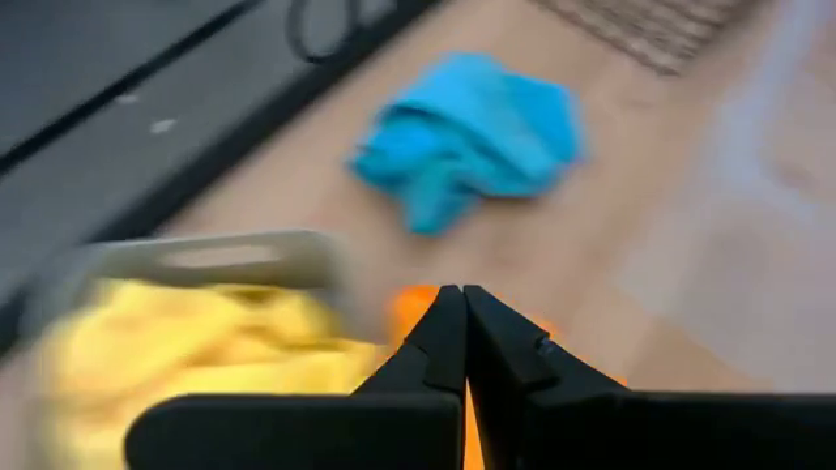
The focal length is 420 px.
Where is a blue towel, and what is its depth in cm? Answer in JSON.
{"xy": [477, 137], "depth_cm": 28.8}
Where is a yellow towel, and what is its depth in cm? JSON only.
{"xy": [163, 341], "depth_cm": 17.3}
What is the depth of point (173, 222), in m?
0.298
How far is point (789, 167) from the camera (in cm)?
35.2
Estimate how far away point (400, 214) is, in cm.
31.3
